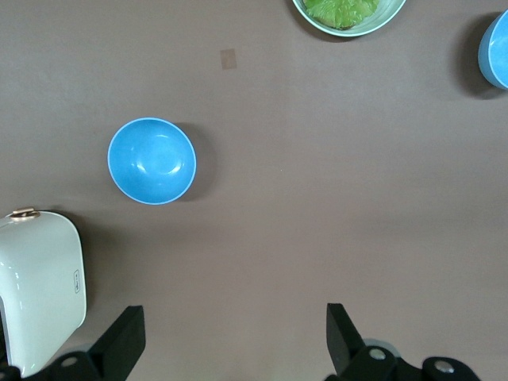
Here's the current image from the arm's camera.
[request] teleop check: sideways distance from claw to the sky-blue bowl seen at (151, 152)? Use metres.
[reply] 0.166 m to the left or so.
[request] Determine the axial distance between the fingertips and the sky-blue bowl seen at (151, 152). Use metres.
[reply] Something like 0.357 m.
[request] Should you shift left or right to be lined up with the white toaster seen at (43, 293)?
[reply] That's left.
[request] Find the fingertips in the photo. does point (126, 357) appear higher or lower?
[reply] In the photo, point (126, 357) appears lower than the fingertips.
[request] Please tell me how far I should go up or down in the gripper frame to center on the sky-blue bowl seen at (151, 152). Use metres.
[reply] Shift 0.100 m up.
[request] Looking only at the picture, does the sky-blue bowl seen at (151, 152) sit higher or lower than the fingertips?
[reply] The sky-blue bowl seen at (151, 152) is higher in the picture.
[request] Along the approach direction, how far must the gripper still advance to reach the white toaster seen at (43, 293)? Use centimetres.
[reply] Around 27.0 cm to go.
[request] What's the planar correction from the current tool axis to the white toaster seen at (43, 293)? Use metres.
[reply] It's 0.300 m to the left and 0.106 m down in the gripper's frame.
